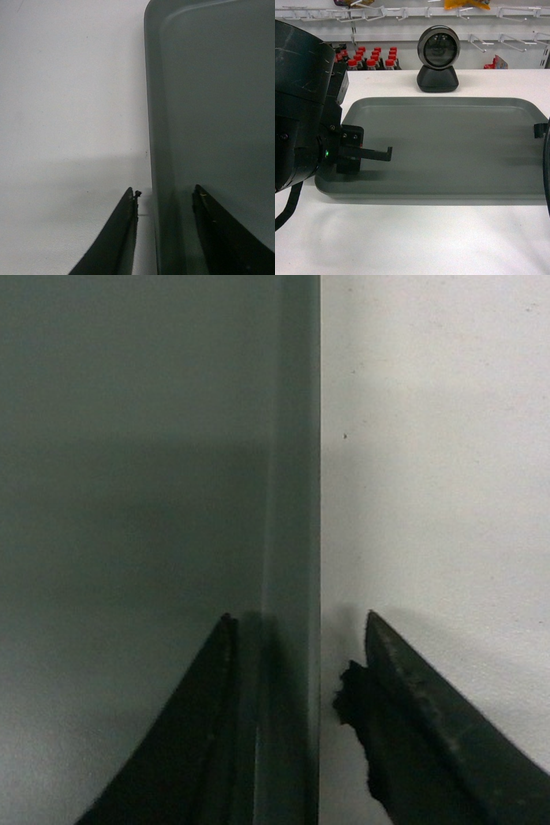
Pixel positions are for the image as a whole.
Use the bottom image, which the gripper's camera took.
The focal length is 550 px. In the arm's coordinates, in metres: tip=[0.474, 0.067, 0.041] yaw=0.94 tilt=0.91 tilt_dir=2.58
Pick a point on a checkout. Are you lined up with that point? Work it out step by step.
Checkout: at (506, 443)
Where the gripper would land, going straight down: (289, 628)
Gap right in the image: about 0.050 m
Gap up in the image: about 0.042 m
Image right, in the arm's axes = (cos(yaw), sin(yaw)) = (cos(0.94), sin(0.94)) = (0.590, 0.808)
Image up, in the arm's axes = (-sin(yaw), cos(yaw)) = (-0.808, 0.590)
Move = gap right * image right + gap up * image up = 0.050 * (0.590, 0.808) + 0.042 * (-0.808, 0.590) = (-0.004, 0.065) m
Goal = tip + move = (0.474, 0.067) + (-0.004, 0.065) = (0.470, 0.132) m
Distance to move = sqrt((-0.004)^2 + 0.065^2) = 0.065 m
Lined up (within 0.02 m)? 0.065 >= 0.02, so no
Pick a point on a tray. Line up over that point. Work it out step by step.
Tray: at (41, 443)
Where the gripper would land, going straight down: (289, 628)
Gap right in the image: about -0.054 m
Gap up in the image: about 0.040 m
Image right, in the arm's axes = (cos(yaw), sin(yaw)) = (cos(0.94), sin(0.94)) = (0.590, 0.808)
Image up, in the arm's axes = (-sin(yaw), cos(yaw)) = (-0.808, 0.590)
Move = gap right * image right + gap up * image up = -0.054 * (0.590, 0.808) + 0.040 * (-0.808, 0.590) = (-0.064, -0.020) m
Goal = tip + move = (0.474, 0.067) + (-0.064, -0.020) = (0.410, 0.047) m
Distance to move = sqrt((-0.064)^2 + (-0.020)^2) = 0.067 m
Already lined up (within 0.02 m)? 0.067 >= 0.02, so no
